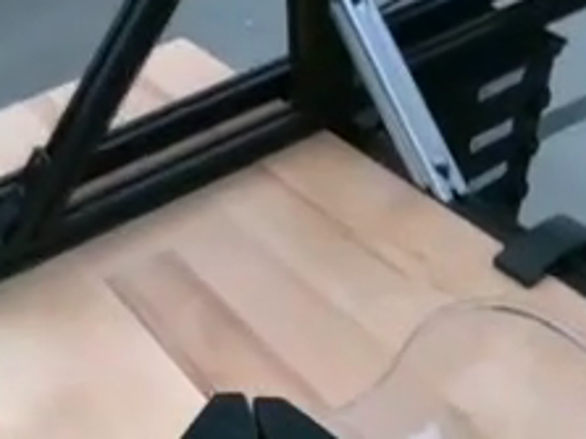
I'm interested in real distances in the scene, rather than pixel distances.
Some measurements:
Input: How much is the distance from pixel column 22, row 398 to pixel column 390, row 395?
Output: About 18.4 cm
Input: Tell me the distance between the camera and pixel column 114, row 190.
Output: About 52.2 cm
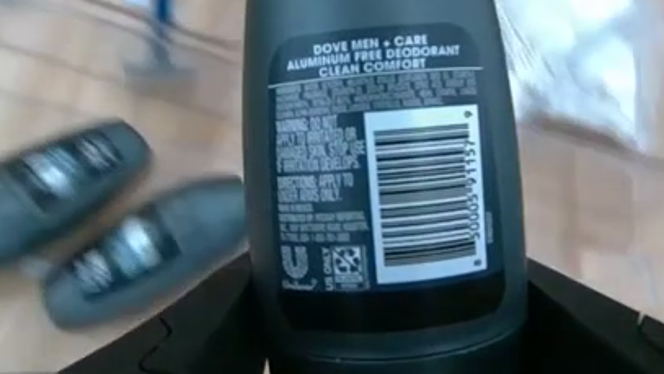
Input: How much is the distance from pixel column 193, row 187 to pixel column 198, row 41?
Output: About 12.2 cm
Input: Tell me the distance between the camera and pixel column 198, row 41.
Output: About 34.1 cm
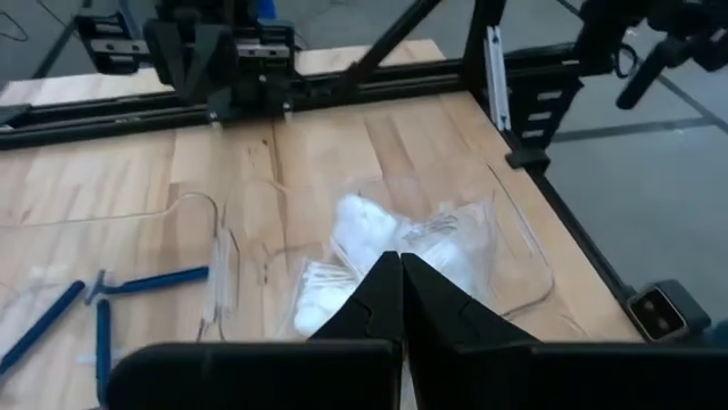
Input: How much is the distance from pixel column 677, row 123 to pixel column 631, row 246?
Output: About 97.8 cm
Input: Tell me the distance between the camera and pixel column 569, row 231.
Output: About 44.3 cm
